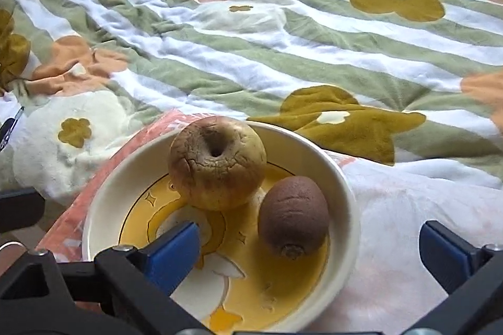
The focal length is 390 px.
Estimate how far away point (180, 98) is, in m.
0.73
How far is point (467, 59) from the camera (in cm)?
80.2
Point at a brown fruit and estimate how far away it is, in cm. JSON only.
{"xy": [294, 219], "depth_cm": 25.3}
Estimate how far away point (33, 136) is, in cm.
59.5
